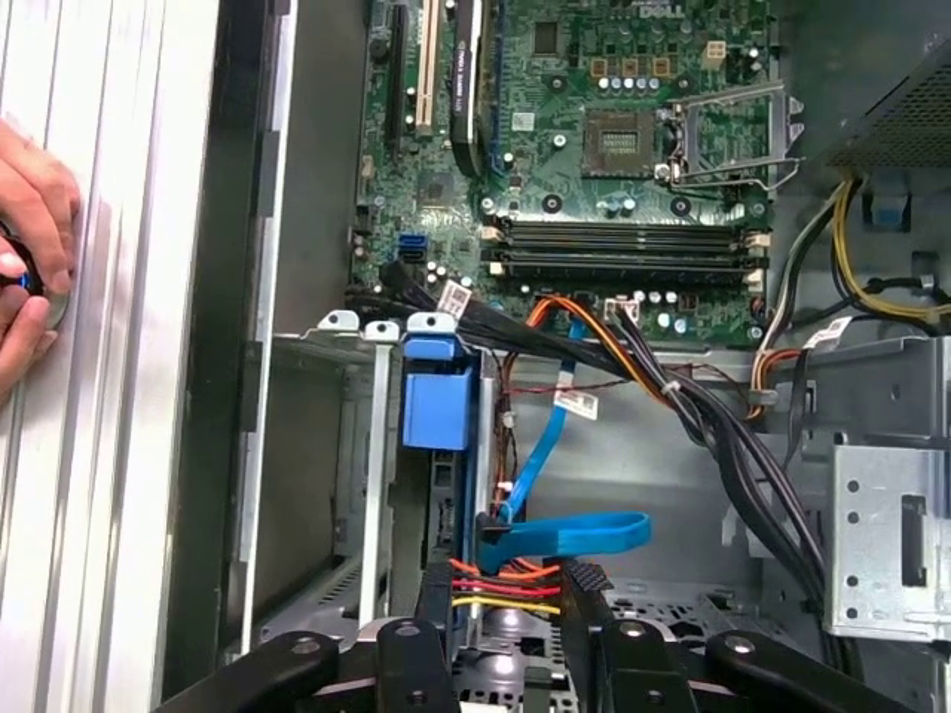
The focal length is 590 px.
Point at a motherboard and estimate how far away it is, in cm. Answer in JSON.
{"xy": [566, 147], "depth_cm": 36.2}
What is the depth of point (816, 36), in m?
0.312
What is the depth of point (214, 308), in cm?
20.7
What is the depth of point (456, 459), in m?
0.217
